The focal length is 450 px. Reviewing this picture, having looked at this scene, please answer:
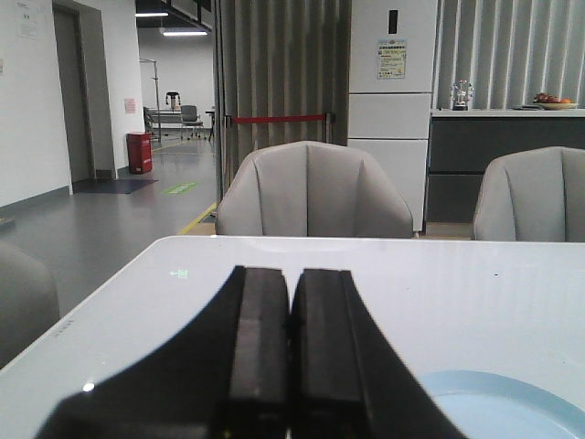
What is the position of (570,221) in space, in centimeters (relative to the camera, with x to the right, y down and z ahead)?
(65.1, 5.3, 106.0)

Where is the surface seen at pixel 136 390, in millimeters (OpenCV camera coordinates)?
(-23, 29, 68)

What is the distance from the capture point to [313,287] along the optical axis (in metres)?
0.103

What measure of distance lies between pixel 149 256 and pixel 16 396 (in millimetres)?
399

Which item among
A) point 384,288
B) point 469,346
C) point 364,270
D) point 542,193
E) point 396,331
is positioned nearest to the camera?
point 469,346

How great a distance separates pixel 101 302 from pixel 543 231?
95.2cm

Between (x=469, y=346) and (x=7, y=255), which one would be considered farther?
(x=7, y=255)

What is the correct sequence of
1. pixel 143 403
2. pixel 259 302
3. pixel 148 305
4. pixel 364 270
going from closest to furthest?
1. pixel 143 403
2. pixel 259 302
3. pixel 148 305
4. pixel 364 270

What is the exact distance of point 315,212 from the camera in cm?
120.0

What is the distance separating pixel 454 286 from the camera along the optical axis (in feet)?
2.247

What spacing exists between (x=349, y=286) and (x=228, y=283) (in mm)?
28

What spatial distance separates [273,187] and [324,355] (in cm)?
110.1

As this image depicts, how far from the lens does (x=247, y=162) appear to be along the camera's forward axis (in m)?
1.198

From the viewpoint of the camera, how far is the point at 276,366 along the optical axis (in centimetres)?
7.9

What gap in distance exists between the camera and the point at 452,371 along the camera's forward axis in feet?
1.549

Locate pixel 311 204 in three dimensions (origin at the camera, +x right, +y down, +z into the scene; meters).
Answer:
(0.048, 0.014, 1.204)

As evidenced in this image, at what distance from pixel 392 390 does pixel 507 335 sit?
547 mm

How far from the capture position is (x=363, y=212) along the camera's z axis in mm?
1148

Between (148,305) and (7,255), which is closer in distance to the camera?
(148,305)

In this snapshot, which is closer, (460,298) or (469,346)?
(469,346)

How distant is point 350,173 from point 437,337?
2.229 feet

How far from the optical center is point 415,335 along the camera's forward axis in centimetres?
54.4

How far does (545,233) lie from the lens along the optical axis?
105.4 cm
